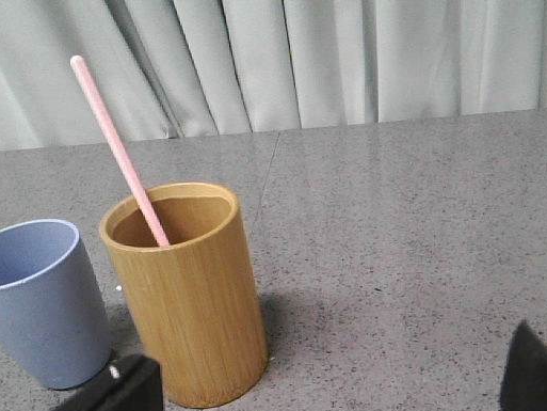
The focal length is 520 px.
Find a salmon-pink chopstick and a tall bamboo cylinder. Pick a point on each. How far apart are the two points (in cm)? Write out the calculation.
Salmon-pink chopstick: pixel (121, 152), depth ≈ 32.8 cm
Tall bamboo cylinder: pixel (189, 294), depth ≈ 30.1 cm
Offset in the image plane ≈ 9.9 cm
Depth offset = 32.8 - 30.1 = 2.7 cm
Distance = √(offset in the image plane² + depth offset²) = √(9.9² + 2.7²) = 10.3 cm
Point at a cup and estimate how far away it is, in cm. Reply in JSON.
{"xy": [41, 298], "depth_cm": 32.6}
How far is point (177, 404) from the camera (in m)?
0.360
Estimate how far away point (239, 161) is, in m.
0.675
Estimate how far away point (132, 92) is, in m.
0.732
